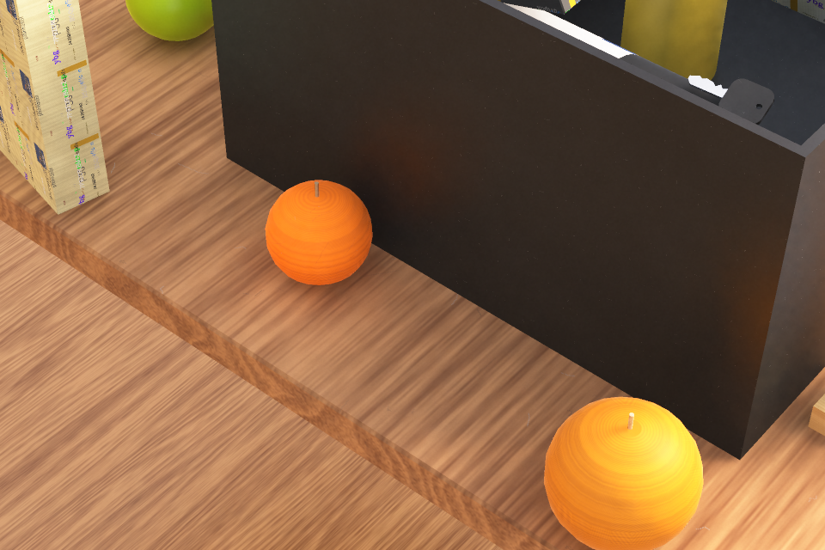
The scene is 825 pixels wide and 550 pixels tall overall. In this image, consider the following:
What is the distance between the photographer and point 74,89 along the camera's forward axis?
1027 millimetres

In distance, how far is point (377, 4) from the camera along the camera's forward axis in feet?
3.044

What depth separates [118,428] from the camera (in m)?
1.832

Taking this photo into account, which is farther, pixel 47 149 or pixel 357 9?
pixel 47 149

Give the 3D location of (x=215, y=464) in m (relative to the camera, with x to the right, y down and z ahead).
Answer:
(-0.211, 0.202, 1.796)

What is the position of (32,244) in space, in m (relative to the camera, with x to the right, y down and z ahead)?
(-0.461, -0.037, 2.041)

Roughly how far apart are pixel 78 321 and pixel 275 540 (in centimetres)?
39.7

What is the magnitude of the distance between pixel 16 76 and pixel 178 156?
13.5cm

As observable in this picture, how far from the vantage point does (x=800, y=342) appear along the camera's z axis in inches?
36.26

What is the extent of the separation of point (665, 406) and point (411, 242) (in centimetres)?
18.9

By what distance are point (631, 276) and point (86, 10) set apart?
52.3 centimetres

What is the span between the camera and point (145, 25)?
1.185 meters

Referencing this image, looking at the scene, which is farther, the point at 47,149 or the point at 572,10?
the point at 572,10

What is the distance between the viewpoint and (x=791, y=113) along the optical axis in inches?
45.30

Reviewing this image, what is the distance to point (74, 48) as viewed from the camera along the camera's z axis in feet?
3.308

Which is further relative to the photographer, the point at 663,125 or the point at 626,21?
the point at 626,21

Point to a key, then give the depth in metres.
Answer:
(738, 97), 1.010 metres

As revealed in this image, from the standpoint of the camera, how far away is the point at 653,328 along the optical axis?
36.33 inches
